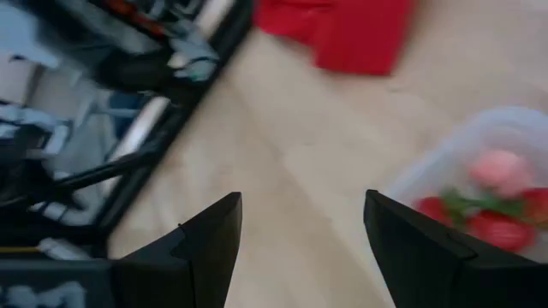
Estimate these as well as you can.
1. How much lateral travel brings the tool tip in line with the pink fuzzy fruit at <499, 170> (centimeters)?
13.3 cm right
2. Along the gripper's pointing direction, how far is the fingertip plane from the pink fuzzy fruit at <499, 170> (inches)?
2.5 in
